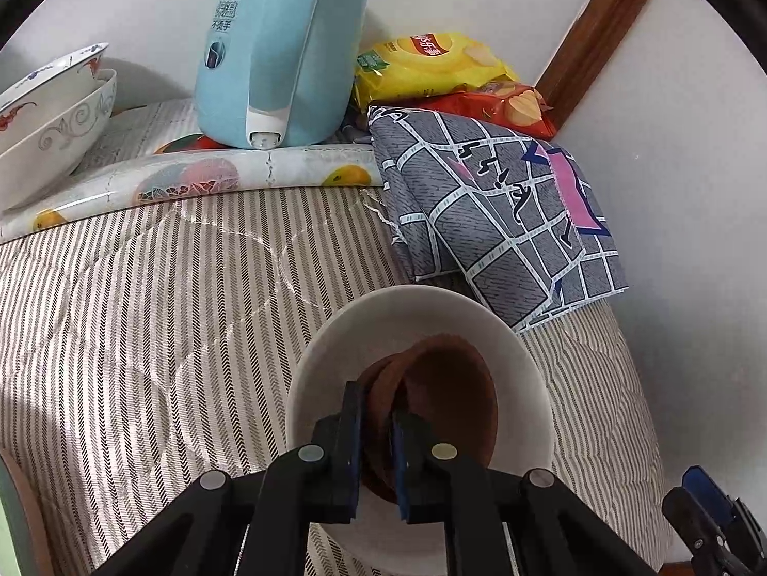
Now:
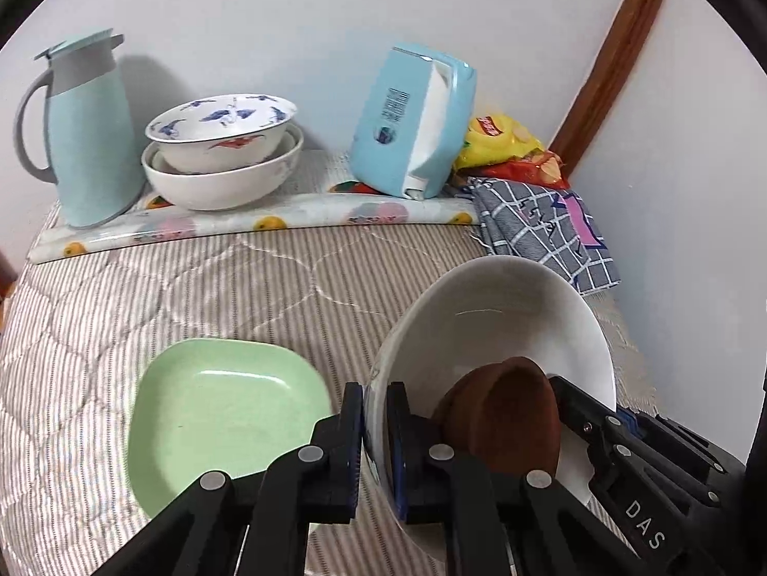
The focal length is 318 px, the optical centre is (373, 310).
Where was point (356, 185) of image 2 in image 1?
[198, 139]
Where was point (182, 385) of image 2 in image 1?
out of view
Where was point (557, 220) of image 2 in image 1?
[532, 184]
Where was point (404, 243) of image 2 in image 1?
[229, 225]
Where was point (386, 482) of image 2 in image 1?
on the gripper
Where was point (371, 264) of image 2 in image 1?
[154, 271]
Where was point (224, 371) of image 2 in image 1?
out of view
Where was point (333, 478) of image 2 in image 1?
on the gripper
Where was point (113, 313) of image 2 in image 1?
out of view
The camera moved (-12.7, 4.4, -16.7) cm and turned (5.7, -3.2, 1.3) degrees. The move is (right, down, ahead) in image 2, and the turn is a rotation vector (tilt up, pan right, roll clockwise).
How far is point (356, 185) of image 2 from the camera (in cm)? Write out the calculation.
In image 1: (198, 139)
Lens distortion: too large to triangulate
Depth ≈ 41.9 cm
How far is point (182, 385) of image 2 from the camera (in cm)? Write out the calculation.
In image 1: out of view, so can't triangulate
Depth ≈ 20.4 cm
